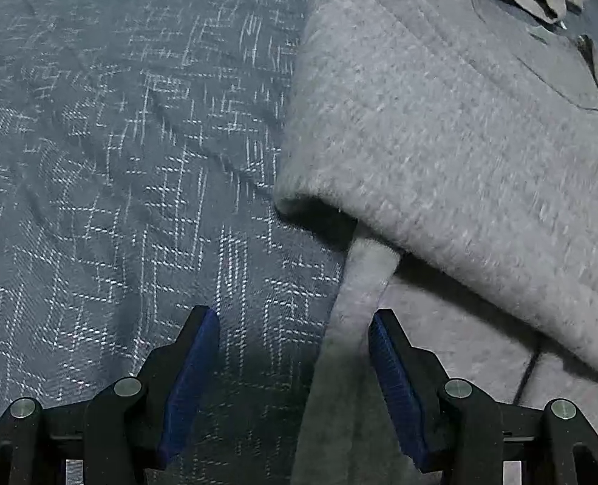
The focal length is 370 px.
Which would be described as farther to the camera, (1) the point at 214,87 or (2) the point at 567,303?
(1) the point at 214,87

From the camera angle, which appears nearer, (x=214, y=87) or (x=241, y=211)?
(x=241, y=211)

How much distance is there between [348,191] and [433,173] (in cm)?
4.0

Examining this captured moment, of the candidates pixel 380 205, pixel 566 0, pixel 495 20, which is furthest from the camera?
pixel 566 0

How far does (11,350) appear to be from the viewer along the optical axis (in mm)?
98

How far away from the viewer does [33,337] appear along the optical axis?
10.2 centimetres

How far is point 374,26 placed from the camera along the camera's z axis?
168 millimetres

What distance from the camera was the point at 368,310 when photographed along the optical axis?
12.0 cm

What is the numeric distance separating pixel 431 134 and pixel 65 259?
0.501 ft

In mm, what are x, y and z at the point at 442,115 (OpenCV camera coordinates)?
(67, -58, 158)

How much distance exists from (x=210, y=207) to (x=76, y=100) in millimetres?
89

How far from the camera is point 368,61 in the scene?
15.6cm

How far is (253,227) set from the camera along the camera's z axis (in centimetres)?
13.5

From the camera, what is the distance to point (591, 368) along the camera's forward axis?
0.414ft

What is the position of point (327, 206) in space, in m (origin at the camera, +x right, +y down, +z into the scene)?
(0.011, -0.014, 0.141)

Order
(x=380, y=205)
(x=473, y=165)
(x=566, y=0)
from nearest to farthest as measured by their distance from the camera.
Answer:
(x=380, y=205) → (x=473, y=165) → (x=566, y=0)

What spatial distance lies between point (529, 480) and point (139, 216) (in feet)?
0.467

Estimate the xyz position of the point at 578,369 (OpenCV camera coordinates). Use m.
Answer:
(0.125, 0.060, 0.126)

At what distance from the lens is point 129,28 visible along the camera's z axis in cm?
17.2

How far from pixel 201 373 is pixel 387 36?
7.00 inches

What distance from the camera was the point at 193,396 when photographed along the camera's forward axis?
0.291 feet

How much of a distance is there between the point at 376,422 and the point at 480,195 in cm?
9.6
